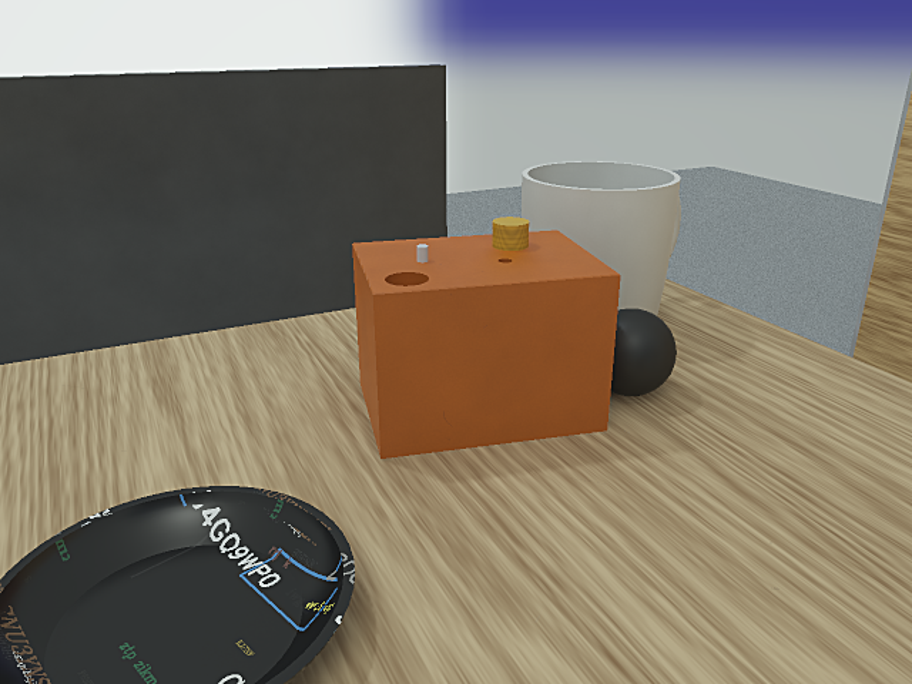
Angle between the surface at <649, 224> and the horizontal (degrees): 89
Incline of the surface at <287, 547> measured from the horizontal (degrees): 37
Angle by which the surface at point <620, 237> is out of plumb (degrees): 1
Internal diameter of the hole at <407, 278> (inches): 0.7
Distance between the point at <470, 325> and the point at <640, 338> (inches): 3.5
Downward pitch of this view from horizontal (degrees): 23
